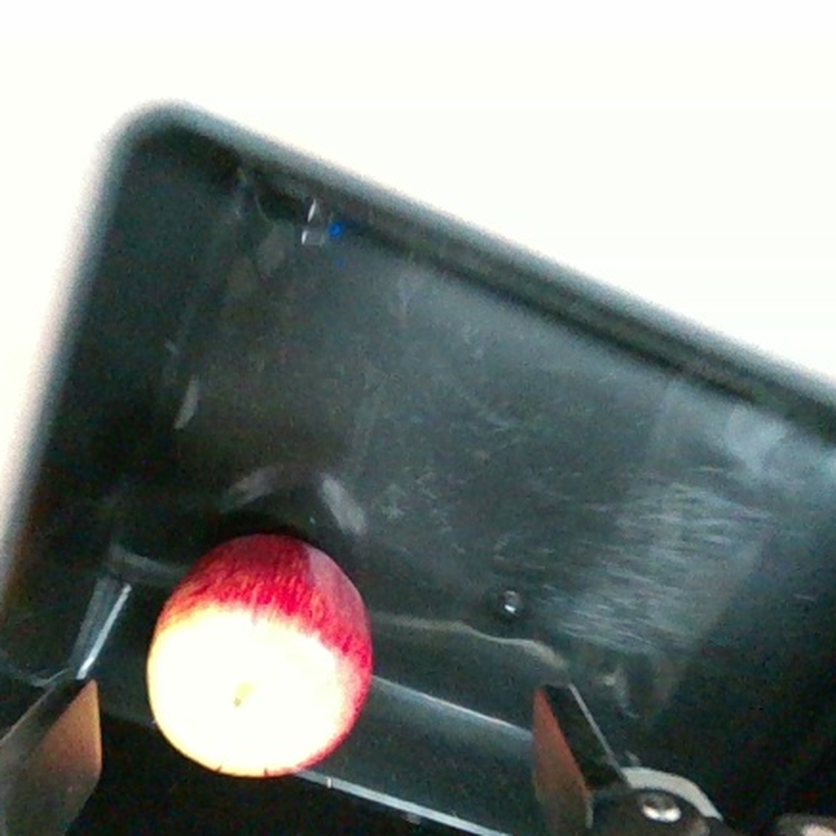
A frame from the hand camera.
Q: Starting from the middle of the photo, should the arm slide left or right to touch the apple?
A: left
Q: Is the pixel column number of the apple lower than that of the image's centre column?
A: yes
